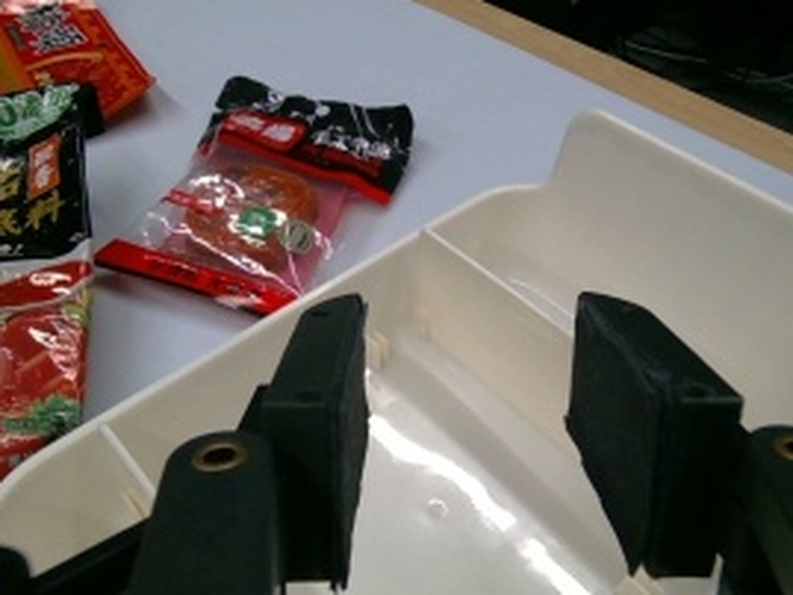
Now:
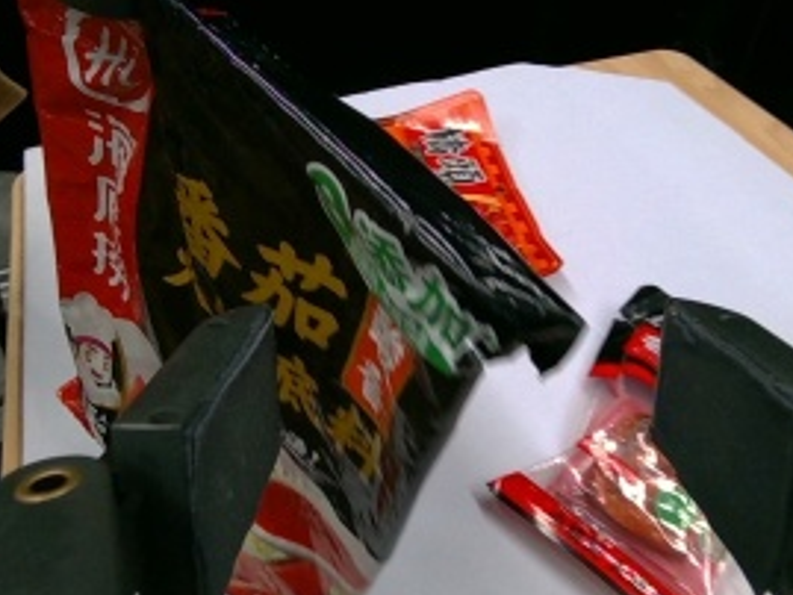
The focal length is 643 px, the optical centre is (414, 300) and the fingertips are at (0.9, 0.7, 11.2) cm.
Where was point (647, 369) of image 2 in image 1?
[240, 138]
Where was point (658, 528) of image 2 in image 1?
[242, 236]
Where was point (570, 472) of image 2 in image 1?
[160, 222]
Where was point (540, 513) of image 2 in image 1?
[136, 261]
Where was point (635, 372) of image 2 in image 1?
[225, 139]
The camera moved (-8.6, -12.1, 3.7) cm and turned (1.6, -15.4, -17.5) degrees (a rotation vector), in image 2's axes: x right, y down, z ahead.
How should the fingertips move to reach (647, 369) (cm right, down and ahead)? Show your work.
Same point in image 1: (240, 138)
Lens distortion: small
Corrected for the turn = (240, 138) rotated by (-1.6, 15.4, 17.5) degrees = (467, 143)
Disparity in y = 143 − 369 = -226 px
Pixels from centre = 143 − 300 = -157 px
Depth = (focal length × move down − pixels from centre × move ahead) / disparity = (643 × (-12.1) − (-157) × 3.7) / (-226) = (-7780.3 − (-580.9)) / (-226) = -7199.4 / (-226) = 31.9 cm
Right of the camera = (x − centre x) × depth / focal length = (647 − 414) × 31.9 / 643 = 11.6 cm
Down from the camera = (y − centre y) × depth / focal length = (369 − 300) × 31.9 / 643 = 3.4 cm
Offset = (right, down, depth) − fingertips = (11.6, 3.4, 31.9) − (0.9, 0.7, 11.2) = (10.7, 2.7, 20.7) cm
Between the fingers? no
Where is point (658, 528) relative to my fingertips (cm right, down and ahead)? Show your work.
Same point in image 1: (242, 236)
Lens distortion: small
Corrected for the turn = (242, 236) rotated by (-1.6, 15.4, 17.5) degrees = (440, 234)
Disparity in y = 234 − 528 = -294 px
Pixels from centre = 234 − 300 = -66 px
Depth = (focal length × move down − pixels from centre × move ahead) / disparity = (643 × (-12.1) − (-66) × 3.7) / (-294) = (-7780.3 − (-244.2)) / (-294) = -7536.1 / (-294) = 25.6 cm
Right of the camera = (x − centre x) × depth / focal length = (658 − 414) × 25.6 / 643 = 9.7 cm
Down from the camera = (y − centre y) × depth / focal length = (528 − 300) × 25.6 / 643 = 9.1 cm
Offset = (right, down, depth) − fingertips = (9.7, 9.1, 25.6) − (0.9, 0.7, 11.2) = (8.8, 8.4, 14.4) cm
Between the fingers? no
